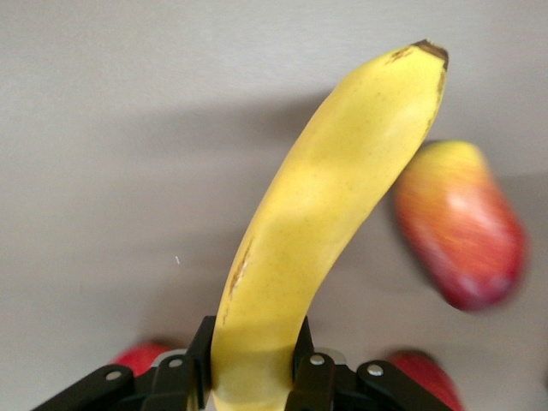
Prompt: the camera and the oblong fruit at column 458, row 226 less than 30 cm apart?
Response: yes

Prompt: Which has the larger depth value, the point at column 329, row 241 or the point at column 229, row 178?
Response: I think the point at column 229, row 178.

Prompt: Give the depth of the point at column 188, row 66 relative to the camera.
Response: Its depth is about 21.3 cm.

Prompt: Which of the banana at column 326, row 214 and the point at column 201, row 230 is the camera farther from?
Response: The point at column 201, row 230 lies farther out.

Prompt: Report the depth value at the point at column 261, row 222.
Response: That's 11.8 cm.

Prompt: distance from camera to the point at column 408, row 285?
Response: Roughly 26.7 cm.

